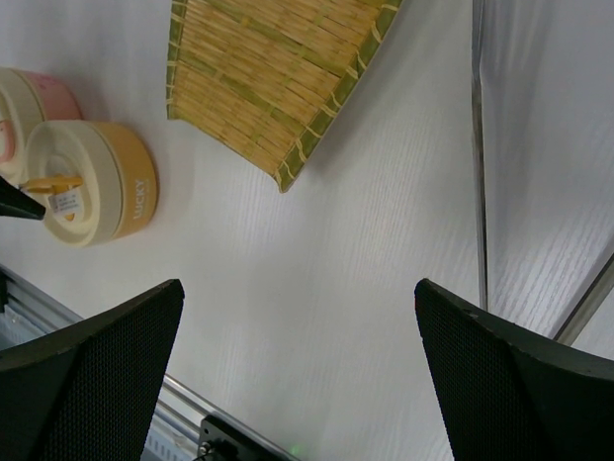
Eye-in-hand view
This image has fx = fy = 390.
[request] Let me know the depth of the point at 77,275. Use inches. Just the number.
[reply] 19.1
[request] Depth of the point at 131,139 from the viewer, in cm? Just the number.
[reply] 36.0
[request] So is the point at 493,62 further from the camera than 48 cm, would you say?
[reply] No.
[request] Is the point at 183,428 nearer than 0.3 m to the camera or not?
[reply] No.
